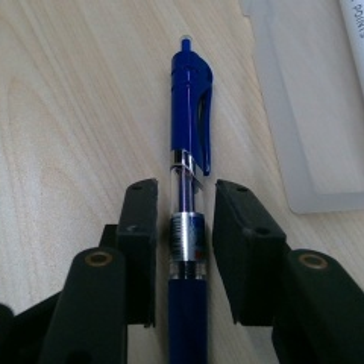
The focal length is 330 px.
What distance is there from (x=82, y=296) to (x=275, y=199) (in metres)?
0.08

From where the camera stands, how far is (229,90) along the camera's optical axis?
13.7 cm

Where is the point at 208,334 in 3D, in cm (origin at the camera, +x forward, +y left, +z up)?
(10.3, -0.8, -4.8)

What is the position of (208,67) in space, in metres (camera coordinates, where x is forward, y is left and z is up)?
(0.130, -0.010, 0.045)

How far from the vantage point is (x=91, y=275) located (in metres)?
0.06

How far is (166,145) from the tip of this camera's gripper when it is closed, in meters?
0.03

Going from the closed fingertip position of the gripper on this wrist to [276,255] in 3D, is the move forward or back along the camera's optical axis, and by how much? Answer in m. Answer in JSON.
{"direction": "back", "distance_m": 0.040}

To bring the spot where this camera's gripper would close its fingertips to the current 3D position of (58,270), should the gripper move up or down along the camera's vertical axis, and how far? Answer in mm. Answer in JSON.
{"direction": "down", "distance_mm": 21}

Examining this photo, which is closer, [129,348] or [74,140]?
[129,348]

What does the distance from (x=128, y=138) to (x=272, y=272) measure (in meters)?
0.07

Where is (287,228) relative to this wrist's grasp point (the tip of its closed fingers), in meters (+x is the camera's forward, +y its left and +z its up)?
(0.006, -0.038, -0.008)

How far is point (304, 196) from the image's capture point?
12.3 cm

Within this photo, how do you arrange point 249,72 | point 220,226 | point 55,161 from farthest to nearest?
point 249,72 → point 55,161 → point 220,226

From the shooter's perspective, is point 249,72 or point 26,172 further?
point 249,72

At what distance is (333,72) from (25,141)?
5.10 inches

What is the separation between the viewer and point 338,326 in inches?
2.12

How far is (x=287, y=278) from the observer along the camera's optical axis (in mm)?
70

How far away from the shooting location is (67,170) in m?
0.12

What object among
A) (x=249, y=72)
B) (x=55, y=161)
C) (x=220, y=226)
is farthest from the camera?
(x=249, y=72)

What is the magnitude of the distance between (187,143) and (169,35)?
5.9 centimetres

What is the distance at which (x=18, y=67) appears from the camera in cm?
13.1

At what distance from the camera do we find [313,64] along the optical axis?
5.74 inches

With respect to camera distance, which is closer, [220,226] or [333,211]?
[220,226]

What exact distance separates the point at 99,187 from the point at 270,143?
0.220 feet

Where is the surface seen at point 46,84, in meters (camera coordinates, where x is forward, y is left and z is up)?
(0.130, 0.055, 0.040)

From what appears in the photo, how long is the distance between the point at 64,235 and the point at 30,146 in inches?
1.48

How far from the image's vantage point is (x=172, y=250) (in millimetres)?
103
